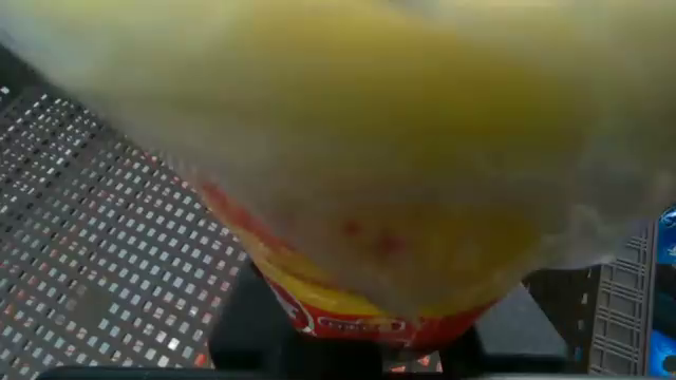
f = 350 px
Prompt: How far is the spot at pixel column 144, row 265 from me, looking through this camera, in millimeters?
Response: About 242 millimeters.

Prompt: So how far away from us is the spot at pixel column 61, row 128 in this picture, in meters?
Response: That's 0.317 meters.

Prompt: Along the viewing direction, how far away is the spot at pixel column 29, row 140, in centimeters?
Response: Roughly 31.5 centimeters from the viewpoint.

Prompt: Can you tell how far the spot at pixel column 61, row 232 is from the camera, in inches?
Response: That's 10.3 inches.

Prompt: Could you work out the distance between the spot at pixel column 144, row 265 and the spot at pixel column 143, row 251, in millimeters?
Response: 11 millimeters

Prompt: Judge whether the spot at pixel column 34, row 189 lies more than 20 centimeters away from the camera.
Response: Yes

